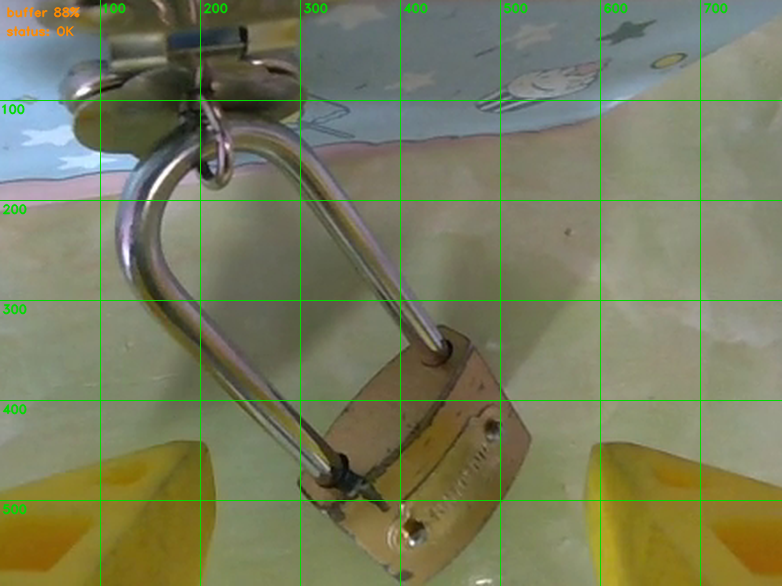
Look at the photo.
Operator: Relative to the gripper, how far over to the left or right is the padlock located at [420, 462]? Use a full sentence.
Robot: In the left-right direction, the padlock located at [420, 462] is displaced from the claw by 0.003 m to the right.
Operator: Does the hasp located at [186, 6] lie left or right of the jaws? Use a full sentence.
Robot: Measured against the claw, the hasp located at [186, 6] lies left.
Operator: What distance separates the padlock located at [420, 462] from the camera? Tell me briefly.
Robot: The depth of the padlock located at [420, 462] is 0.092 m.
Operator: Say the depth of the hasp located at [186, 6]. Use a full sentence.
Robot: The estimated depth of the hasp located at [186, 6] from the camera is 0.050 m.
